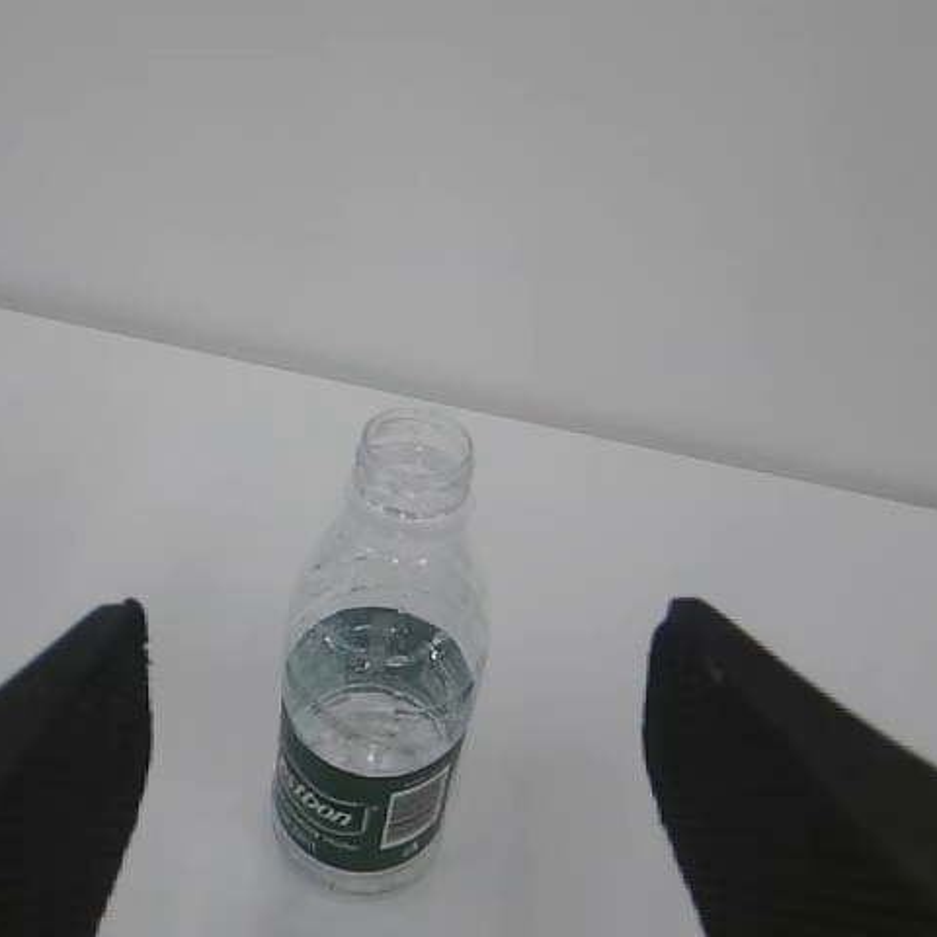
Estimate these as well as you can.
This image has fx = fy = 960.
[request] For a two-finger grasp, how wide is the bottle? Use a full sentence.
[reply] The physical width of the bottle comes out to 2.3 inches.
